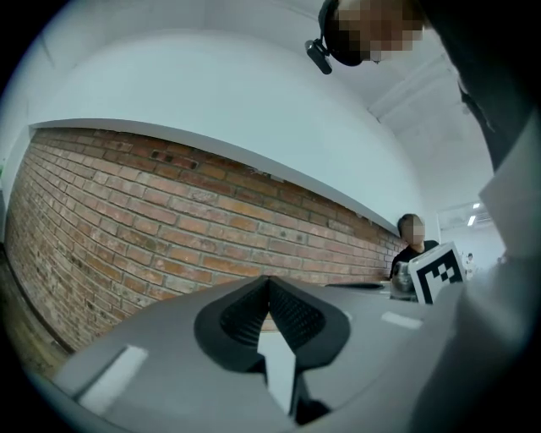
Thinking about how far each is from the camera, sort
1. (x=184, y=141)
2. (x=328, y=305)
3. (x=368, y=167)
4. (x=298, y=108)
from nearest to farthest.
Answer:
(x=328, y=305) < (x=184, y=141) < (x=298, y=108) < (x=368, y=167)

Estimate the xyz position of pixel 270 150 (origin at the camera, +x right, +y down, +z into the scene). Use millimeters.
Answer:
(0, -230, 425)

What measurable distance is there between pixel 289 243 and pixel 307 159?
0.358 meters

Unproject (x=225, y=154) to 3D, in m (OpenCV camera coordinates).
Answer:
(-0.170, -0.234, 0.445)

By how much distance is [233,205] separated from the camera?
49.2 cm

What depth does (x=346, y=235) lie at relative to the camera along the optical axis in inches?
26.69

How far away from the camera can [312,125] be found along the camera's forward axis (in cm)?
53.5

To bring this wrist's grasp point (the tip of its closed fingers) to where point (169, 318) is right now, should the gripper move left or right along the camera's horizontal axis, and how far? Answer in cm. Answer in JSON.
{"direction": "left", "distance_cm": 5.4}

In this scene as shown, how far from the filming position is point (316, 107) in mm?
587

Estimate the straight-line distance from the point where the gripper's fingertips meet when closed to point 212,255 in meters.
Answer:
0.402

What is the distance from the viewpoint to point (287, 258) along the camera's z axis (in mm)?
531

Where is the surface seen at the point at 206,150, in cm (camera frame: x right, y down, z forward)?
(-24.4, -25.4, 43.4)

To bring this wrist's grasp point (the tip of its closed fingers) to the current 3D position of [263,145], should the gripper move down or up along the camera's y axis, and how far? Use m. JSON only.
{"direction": "up", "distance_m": 0.304}

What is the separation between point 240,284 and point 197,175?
507 mm

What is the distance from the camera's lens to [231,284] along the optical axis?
0.087 metres

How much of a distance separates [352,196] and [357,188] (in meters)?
0.084

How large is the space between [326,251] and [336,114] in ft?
2.840

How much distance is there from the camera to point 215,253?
43.9 centimetres

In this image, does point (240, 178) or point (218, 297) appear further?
point (240, 178)

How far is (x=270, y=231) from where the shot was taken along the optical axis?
526mm

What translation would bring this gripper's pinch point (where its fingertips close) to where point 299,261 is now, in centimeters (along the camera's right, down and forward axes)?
(12.5, 15.4, 43.8)

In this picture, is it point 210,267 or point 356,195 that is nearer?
point 210,267

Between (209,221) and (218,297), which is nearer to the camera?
(218,297)

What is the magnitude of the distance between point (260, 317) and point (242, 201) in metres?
0.452

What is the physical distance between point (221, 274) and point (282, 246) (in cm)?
26.7

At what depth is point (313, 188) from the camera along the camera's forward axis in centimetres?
55.4

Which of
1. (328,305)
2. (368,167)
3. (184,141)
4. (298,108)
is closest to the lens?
(328,305)
